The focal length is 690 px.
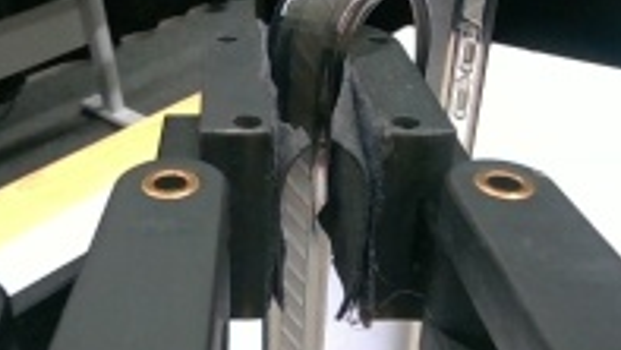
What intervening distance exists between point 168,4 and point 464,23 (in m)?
2.450

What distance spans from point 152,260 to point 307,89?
40 millimetres

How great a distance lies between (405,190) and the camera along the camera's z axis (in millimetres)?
85

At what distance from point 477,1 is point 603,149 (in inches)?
14.11

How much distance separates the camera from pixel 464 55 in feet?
0.481

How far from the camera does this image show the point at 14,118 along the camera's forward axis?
2.012 metres

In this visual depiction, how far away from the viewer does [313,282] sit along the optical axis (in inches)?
4.24

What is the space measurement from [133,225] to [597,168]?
1.403 feet

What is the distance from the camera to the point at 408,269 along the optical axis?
9.1 cm

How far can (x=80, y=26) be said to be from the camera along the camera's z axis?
1.816 meters

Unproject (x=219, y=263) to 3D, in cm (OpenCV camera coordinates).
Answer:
(-0.9, 0.8, 6.6)

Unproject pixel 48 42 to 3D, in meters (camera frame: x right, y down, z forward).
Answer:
(-0.711, -0.358, 1.777)

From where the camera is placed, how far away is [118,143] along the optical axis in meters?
0.556

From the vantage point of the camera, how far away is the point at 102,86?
72.95 inches

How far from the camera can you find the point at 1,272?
392 millimetres

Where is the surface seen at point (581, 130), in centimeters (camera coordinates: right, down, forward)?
(18.5, -3.2, 48.7)
